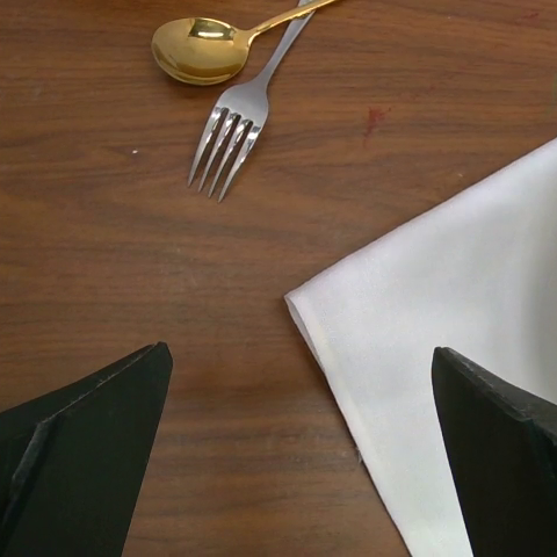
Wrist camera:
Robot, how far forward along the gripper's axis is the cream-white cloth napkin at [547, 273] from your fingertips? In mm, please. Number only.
107
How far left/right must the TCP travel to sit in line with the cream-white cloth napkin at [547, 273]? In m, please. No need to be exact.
0.15 right
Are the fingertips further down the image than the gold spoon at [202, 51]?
yes
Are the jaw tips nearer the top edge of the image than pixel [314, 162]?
no
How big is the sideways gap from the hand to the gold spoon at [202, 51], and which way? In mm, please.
53 left
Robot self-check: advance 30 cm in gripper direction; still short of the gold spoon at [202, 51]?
no
